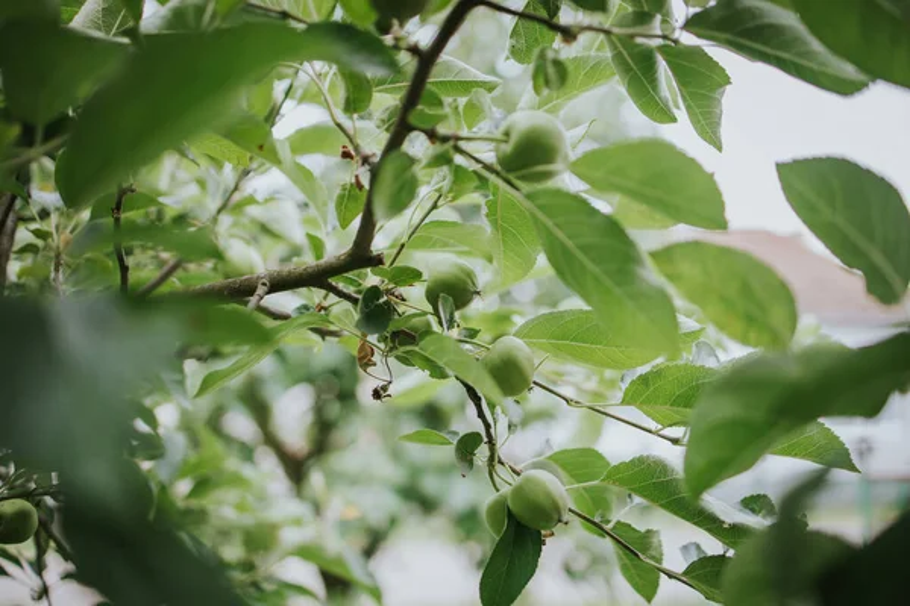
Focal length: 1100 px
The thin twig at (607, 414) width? Approximately 0.2 cm.
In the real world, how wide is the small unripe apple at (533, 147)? My estimate is 2.6 cm.
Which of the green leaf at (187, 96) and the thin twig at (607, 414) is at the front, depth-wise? The green leaf, by the look of it.
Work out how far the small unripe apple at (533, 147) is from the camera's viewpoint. The depth is 37.8 cm.
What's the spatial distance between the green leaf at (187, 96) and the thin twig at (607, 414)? roughly 25.0 cm
